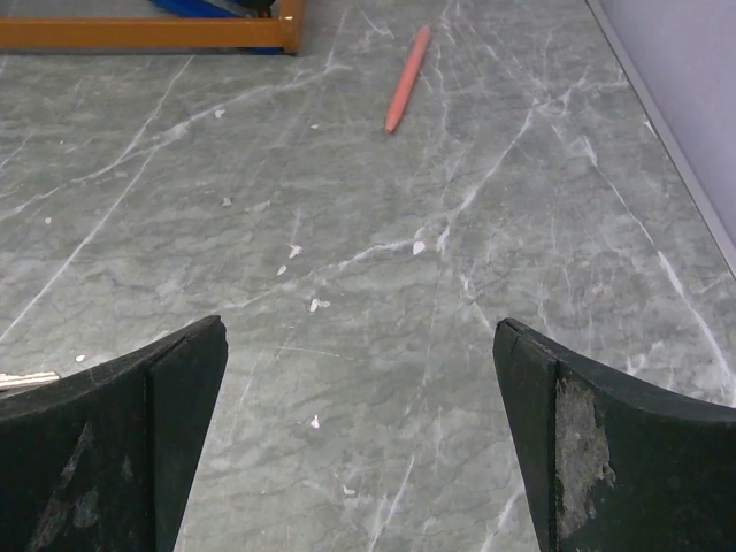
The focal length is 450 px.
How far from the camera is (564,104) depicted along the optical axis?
14.34 inches

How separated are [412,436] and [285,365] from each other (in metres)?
0.076

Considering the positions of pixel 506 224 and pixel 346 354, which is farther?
pixel 506 224

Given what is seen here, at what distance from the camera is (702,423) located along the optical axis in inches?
2.38

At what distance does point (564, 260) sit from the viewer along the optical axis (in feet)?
0.932

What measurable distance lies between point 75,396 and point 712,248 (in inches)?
13.66

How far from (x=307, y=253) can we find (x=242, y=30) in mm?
217

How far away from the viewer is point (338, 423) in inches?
8.99

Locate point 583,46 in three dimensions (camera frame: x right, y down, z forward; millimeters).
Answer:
(189, -207, 409)

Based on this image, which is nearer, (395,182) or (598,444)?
(598,444)

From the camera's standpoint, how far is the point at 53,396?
0.078 meters

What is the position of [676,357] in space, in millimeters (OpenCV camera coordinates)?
(169, 47, 251)

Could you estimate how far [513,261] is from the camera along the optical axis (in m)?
0.283

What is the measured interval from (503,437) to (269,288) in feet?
0.502

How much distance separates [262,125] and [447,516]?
28.9 centimetres

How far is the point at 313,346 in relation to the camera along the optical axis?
9.85 inches

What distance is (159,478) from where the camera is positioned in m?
0.103

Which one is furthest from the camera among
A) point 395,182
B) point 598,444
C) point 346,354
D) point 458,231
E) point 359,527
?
point 395,182

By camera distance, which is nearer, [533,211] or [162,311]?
[162,311]

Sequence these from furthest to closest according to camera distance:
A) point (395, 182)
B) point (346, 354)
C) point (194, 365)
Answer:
point (395, 182) > point (346, 354) > point (194, 365)

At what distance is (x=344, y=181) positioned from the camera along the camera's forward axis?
0.315 meters

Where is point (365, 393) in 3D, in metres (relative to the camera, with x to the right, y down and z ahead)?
(-0.006, 0.063, 0.237)

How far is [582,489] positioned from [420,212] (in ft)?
0.747
